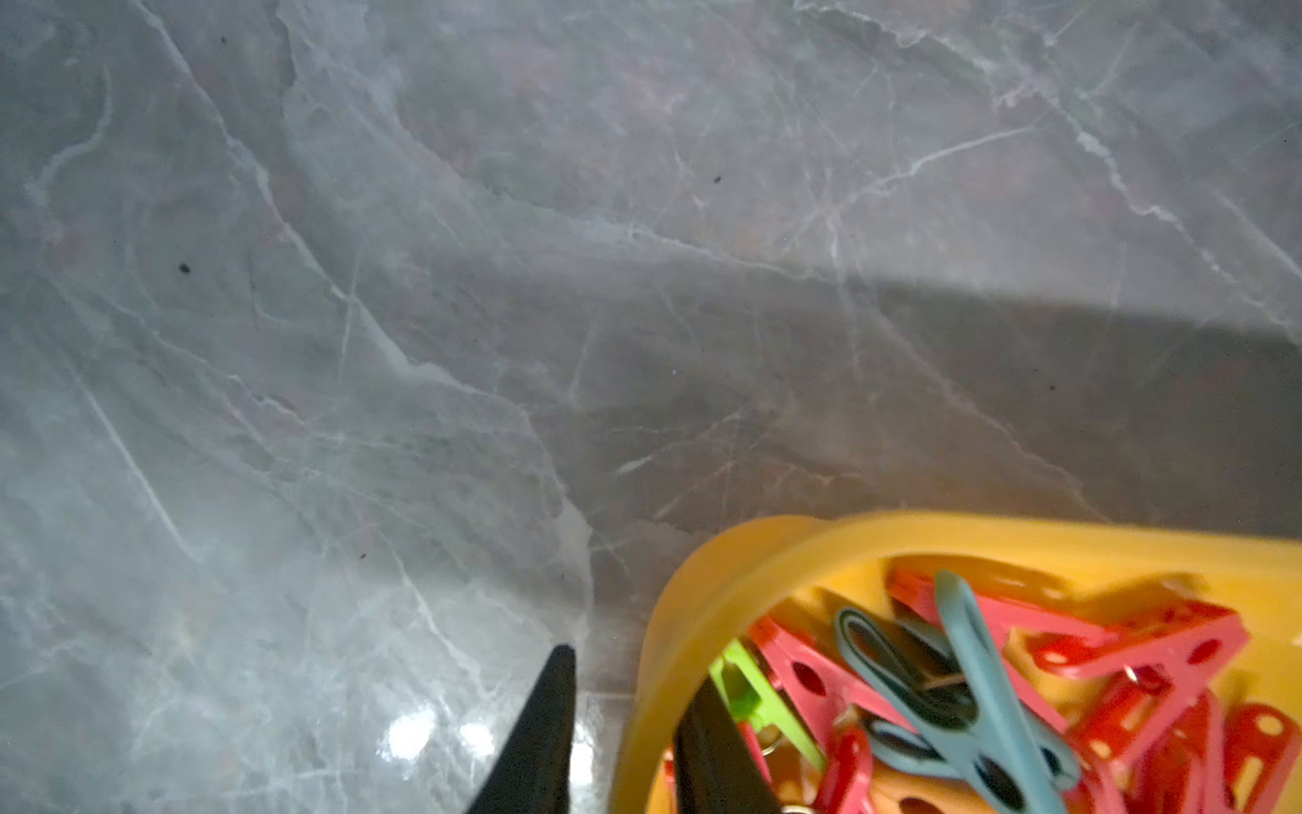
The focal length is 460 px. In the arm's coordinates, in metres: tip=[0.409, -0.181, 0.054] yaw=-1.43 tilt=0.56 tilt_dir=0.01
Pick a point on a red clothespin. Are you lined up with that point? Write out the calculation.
Red clothespin: pixel (820, 688)
Going straight down, the gripper lands at: (631, 666)
Error right in the image ~ 0.047 m
Error up in the image ~ -0.013 m
Image right, in the arm's axes = (cos(yaw), sin(yaw)) = (cos(-1.43), sin(-1.43)) = (0.140, -0.990)
Image up, in the arm's axes = (-sin(yaw), cos(yaw)) = (0.990, 0.140)
Move = error right * image right + error up * image up = 0.047 * (0.140, -0.990) + (-0.013) * (0.990, 0.140) = (-0.006, -0.048) m
New position = tip + move = (0.409, -0.181) + (-0.006, -0.048) = (0.403, -0.229) m
Distance to move = sqrt((-0.006)**2 + (-0.048)**2) = 0.048 m
Lined up (within 0.02 m)? 0.048 >= 0.02, so no
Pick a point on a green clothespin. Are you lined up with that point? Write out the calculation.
Green clothespin: pixel (761, 707)
Going straight down, the gripper lands at: (631, 666)
Error right in the image ~ 0.032 m
Error up in the image ~ -0.017 m
Image right, in the arm's axes = (cos(yaw), sin(yaw)) = (cos(-1.43), sin(-1.43)) = (0.140, -0.990)
Image up, in the arm's axes = (-sin(yaw), cos(yaw)) = (0.990, 0.140)
Move = error right * image right + error up * image up = 0.032 * (0.140, -0.990) + (-0.017) * (0.990, 0.140) = (-0.012, -0.034) m
New position = tip + move = (0.409, -0.181) + (-0.012, -0.034) = (0.397, -0.215) m
Distance to move = sqrt((-0.012)**2 + (-0.034)**2) = 0.036 m
Lined up (within 0.02 m)? 0.036 >= 0.02, so no
